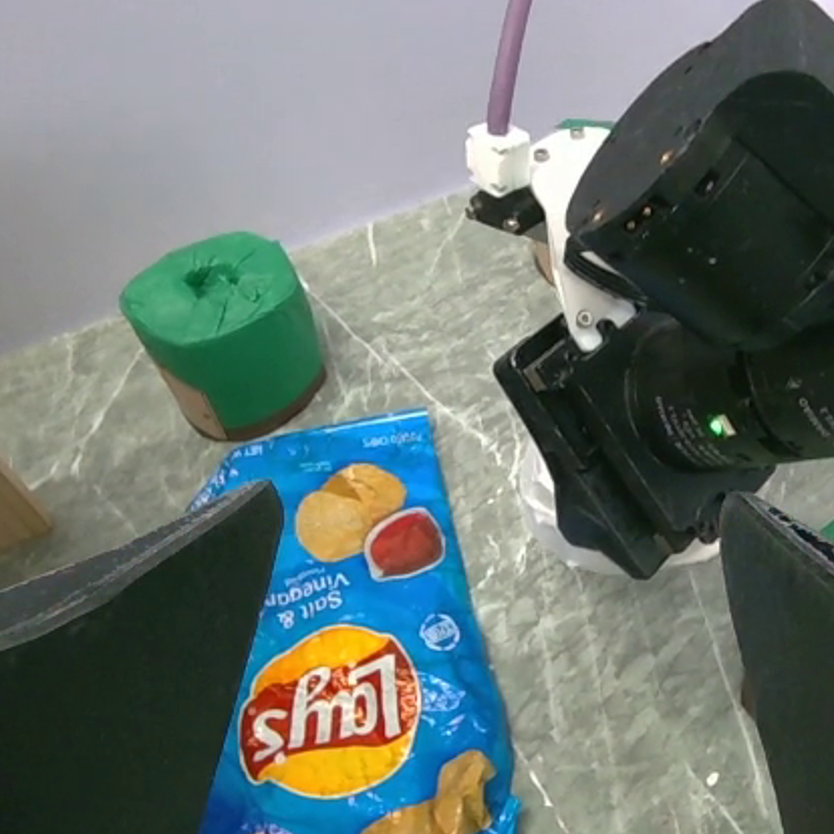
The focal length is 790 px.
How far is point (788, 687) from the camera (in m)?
0.110
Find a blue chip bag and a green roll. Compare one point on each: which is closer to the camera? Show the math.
Blue chip bag: at (365, 760), depth ≈ 42.5 cm
Green roll: at (218, 309), depth ≈ 52.7 cm
Compare the depths: 42.5 < 52.7
Closer: blue chip bag
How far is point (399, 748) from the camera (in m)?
0.428
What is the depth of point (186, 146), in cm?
63.6
